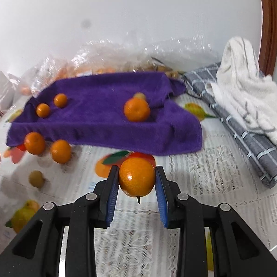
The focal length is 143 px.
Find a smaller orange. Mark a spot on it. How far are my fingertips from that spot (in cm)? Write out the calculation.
Where the fingertips would meet: at (137, 173), depth ≈ 12.9 cm
Smaller orange: at (137, 176), depth ≈ 10.3 cm
Forward = object depth - fingertip depth = 10.3 - 12.9 = -2.6 cm
Right of the fingertips ≈ -0.1 cm
Down from the fingertips ≈ -0.5 cm
Total distance = √(forward² + right² + down²) = √((-2.6)² + (-0.1)² + (-0.5)²) = 2.6 cm
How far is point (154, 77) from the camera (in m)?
0.33
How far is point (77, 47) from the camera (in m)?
0.42
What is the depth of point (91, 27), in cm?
37.0
